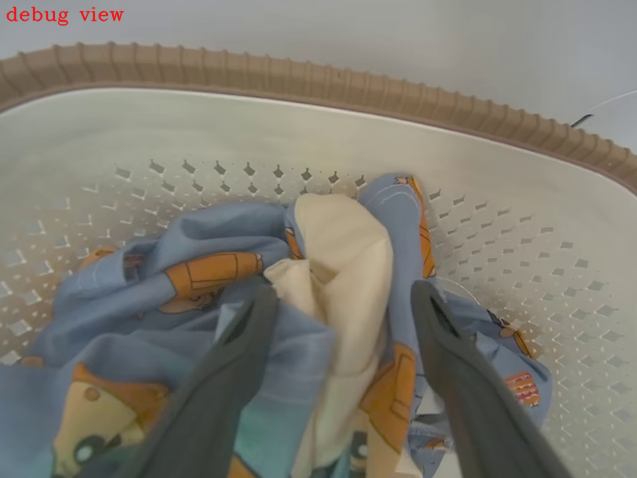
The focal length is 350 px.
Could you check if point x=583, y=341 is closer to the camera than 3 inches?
No

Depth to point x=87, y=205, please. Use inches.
About 5.2 inches

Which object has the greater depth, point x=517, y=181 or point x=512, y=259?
Point x=512, y=259

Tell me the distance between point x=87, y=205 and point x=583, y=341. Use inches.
About 8.7 inches

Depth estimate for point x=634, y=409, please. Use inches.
About 5.4 inches

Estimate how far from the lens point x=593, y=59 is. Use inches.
About 5.2 inches

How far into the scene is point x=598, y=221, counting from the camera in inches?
About 4.9 inches

